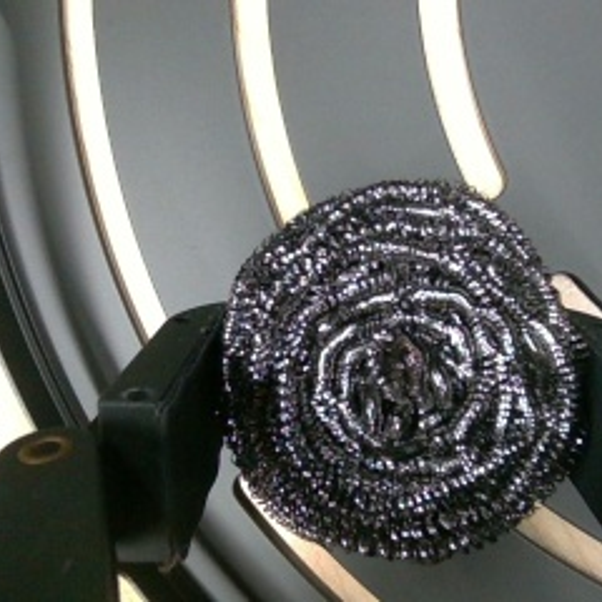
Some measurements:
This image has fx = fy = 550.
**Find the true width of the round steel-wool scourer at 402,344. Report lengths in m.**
0.05 metres.

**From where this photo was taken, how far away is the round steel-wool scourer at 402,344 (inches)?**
3 inches.

